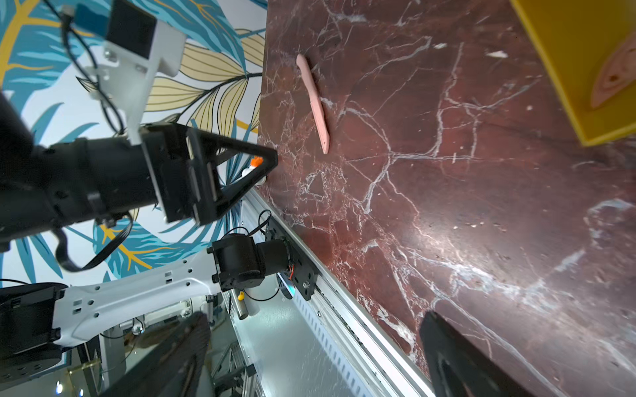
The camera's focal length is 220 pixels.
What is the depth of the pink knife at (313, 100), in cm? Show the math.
Actual size ≈ 16.3 cm
Edges: (300, 54), (328, 148)
Size in the image = √((328 - 300)² + (148 - 54)²) = 98 px
Distance from the camera = focal length · actual size / size in the image = 220 · 16.3 / 98 = 36.6 cm
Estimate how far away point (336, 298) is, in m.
0.363
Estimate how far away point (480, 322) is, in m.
0.200
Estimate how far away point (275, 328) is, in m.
0.559
